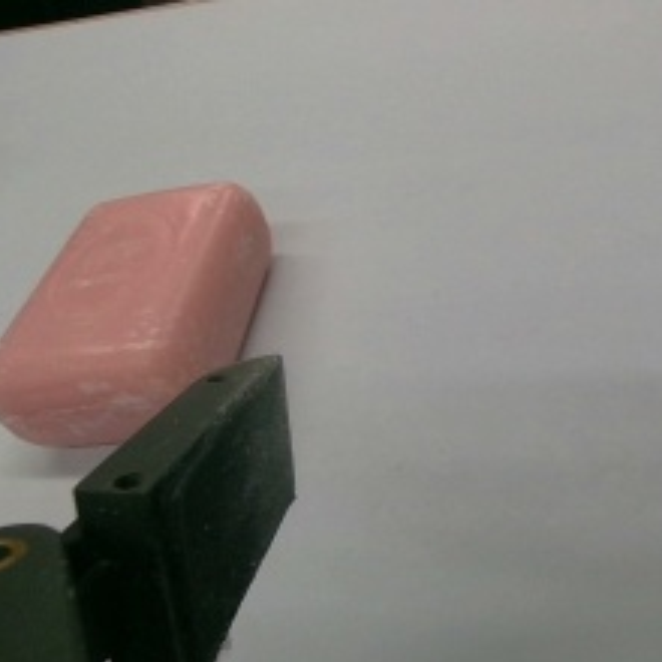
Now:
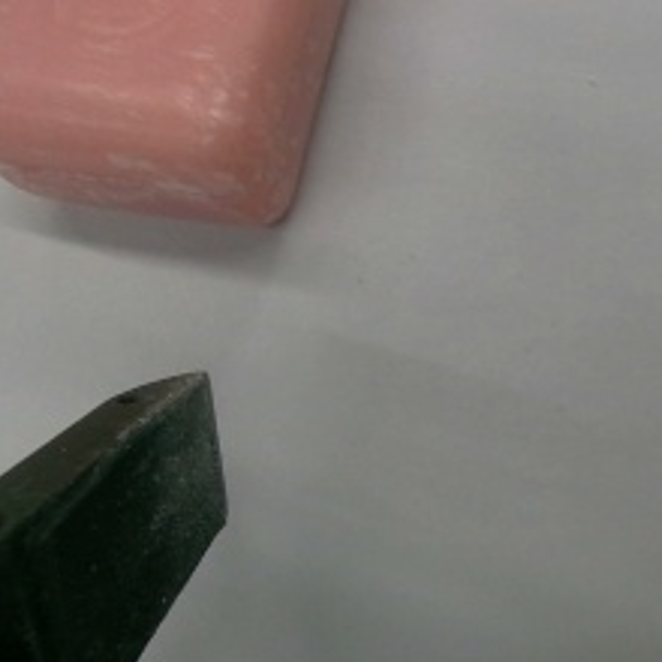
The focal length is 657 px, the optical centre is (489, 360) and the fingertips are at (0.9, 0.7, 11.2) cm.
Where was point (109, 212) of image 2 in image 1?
[87, 449]
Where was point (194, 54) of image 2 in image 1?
[139, 312]
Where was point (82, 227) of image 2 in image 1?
[68, 466]
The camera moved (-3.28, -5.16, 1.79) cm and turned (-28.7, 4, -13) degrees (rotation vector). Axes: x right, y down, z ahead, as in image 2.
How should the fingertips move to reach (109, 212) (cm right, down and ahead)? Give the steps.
In image 1: (87, 449)
Lens distortion: small
Without the rotation = (87, 449) rotated by (28.7, -4, 13) degrees = (4, -12)
Disparity in y = -12 − 212 = -224 px
Pixels from centre = -12 − 360 = -372 px
Depth = (focal length × move down − pixels from centre × move ahead) / disparity = (657 × (-5.16) − (-372) × 1.79) / (-224) = (-3390.12 − (-665.88)) / (-224) = -2724.24 / (-224) = 12.2 cm
Right of the camera = (x − centre x) × depth / focal length = (109 − 489) × 12.2 / 657 = -7.1 cm
Down from the camera = (y − centre y) × depth / focal length = (212 − 360) × 12.2 / 657 = -2.7 cm
Offset = (right, down, depth) − fingertips = (-7.1, -2.7, 12.2) − (0.9, 0.7, 11.2) = (-8.0, -3.4, 1.0) cm
Between the fingers? no
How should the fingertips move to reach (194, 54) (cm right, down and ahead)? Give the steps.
In image 1: (139, 312)
Lens distortion: small
Without the rotation = (139, 312) rotated by (28.7, -4, 13) degrees = (56, -191)
Disparity in y = -191 − 54 = -245 px
Pixels from centre = -191 − 360 = -551 px
Depth = (focal length × move down − pixels from centre × move ahead) / disparity = (657 × (-5.16) − (-551) × 1.79) / (-245) = (-3390.12 − (-986.29)) / (-245) = -2403.83 / (-245) = 9.8 cm
Right of the camera = (x − centre x) × depth / focal length = (194 − 489) × 9.8 / 657 = -4.4 cm
Down from the camera = (y − centre y) × depth / focal length = (54 − 360) × 9.8 / 657 = -4.6 cm
Offset = (right, down, depth) − fingertips = (-4.4, -4.6, 9.8) − (0.9, 0.7, 11.2) = (-5.3, -5.3, -1.4) cm
Between the fingers? no
